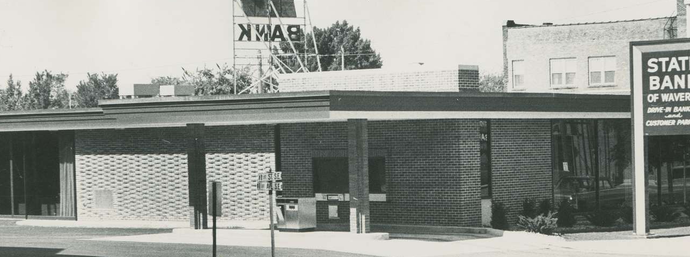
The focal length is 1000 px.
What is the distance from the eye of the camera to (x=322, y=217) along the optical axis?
32607mm

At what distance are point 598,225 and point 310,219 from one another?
9006mm

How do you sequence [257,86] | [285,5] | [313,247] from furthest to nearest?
[257,86]
[285,5]
[313,247]

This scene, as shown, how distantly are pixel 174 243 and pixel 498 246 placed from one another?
8986 millimetres

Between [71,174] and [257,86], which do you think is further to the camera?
[257,86]

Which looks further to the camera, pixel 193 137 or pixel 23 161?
pixel 23 161

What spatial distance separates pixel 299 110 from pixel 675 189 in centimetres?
1563

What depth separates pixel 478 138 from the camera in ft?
98.1

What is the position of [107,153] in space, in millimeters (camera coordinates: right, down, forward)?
(-8616, 909, 36548)

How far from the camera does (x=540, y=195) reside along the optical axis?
31.5m

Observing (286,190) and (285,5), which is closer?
(286,190)

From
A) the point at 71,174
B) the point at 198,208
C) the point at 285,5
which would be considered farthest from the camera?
the point at 285,5

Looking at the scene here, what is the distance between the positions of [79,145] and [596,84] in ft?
107

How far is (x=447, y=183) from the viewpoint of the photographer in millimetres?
29667

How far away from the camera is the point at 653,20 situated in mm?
59636

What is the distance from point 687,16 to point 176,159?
3167cm

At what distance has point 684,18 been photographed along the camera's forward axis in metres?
54.3

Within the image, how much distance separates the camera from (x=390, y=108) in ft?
88.0

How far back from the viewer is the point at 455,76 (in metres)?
29.7

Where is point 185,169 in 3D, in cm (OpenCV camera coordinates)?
(-548, 144, 3462)

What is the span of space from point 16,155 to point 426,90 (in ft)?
59.3

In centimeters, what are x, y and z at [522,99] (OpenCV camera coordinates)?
(521, -86, 2912)

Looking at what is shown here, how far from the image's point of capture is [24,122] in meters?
37.5
